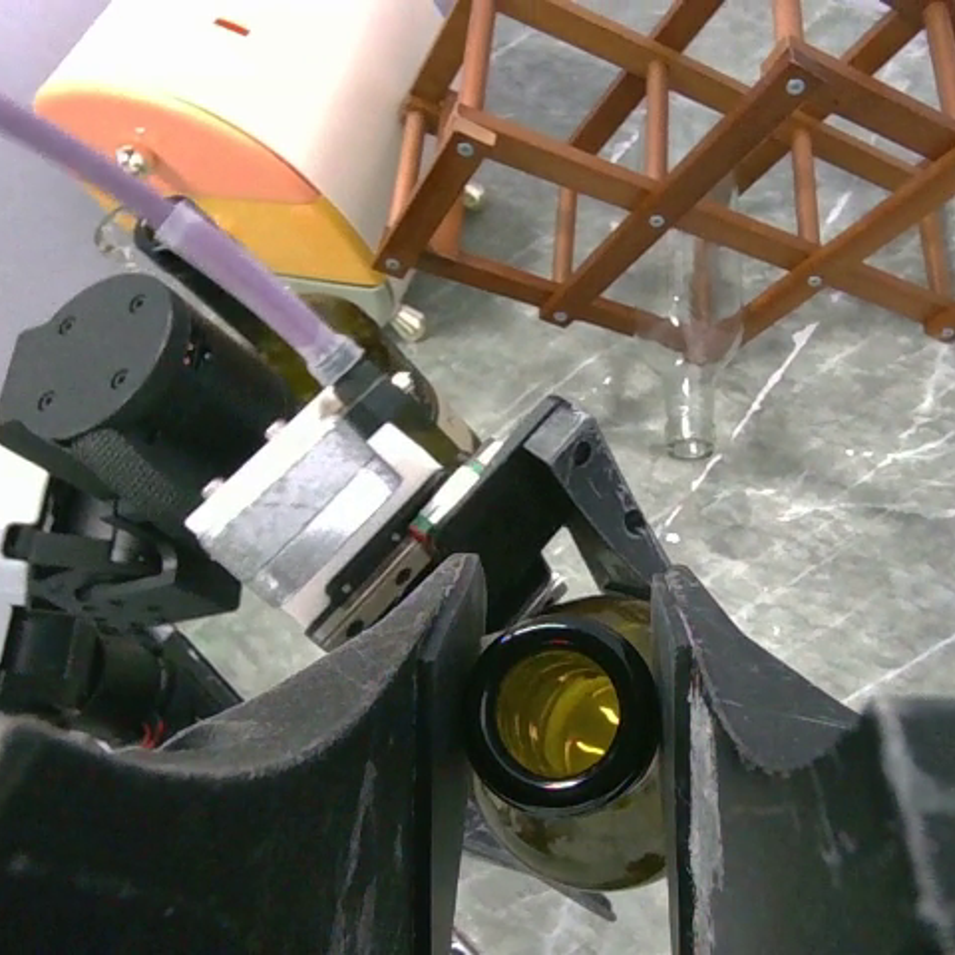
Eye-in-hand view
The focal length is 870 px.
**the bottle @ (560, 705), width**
The bottle @ (560, 705) is roughly 1.1in across.

